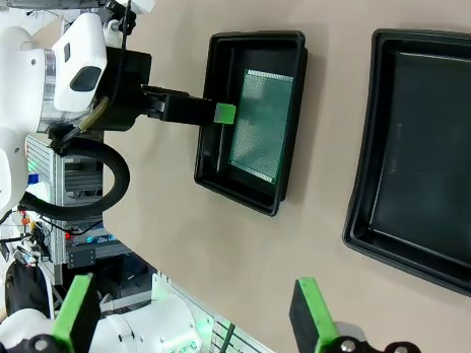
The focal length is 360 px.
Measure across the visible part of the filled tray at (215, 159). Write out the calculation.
True size: about 19.0 cm
Edge pixels: (238, 201), (261, 31)
Apparent size = sqrt((261 - 238)^2 + (201 - 31)^2) = 172 px
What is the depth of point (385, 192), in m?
0.292
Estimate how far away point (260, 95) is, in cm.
40.5
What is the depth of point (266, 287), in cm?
42.1
